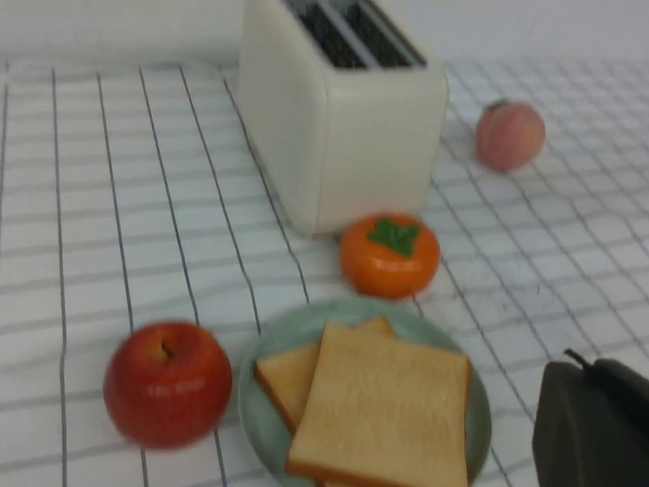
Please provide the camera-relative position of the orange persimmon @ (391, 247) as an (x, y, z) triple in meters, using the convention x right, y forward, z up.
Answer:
0.039, 0.518, 0.003
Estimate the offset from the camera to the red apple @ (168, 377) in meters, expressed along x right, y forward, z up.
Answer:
-0.108, 0.372, -0.077
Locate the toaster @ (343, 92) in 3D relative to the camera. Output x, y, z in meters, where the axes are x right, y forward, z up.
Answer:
-0.002, 0.464, 0.121
